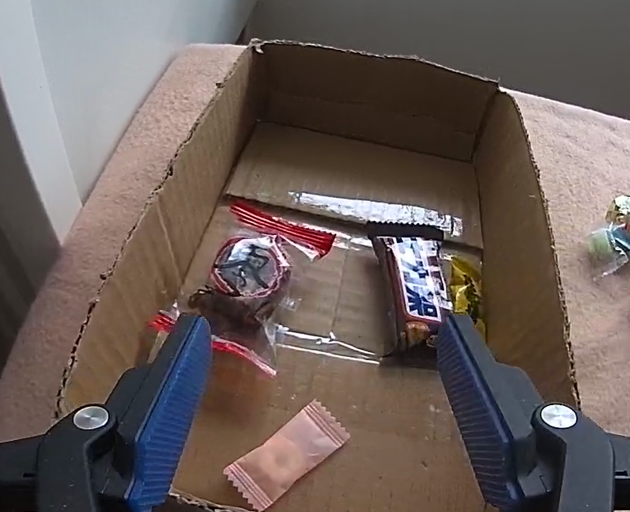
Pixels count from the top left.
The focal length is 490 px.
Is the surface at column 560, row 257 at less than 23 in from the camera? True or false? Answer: True
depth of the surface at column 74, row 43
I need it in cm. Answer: About 22.2 cm
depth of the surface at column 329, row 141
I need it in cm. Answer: About 31.2 cm
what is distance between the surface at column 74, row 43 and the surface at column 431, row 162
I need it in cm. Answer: About 23.2 cm
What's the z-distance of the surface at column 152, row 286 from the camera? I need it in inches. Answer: About 7.7 in
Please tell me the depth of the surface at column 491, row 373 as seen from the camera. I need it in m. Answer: About 0.088 m
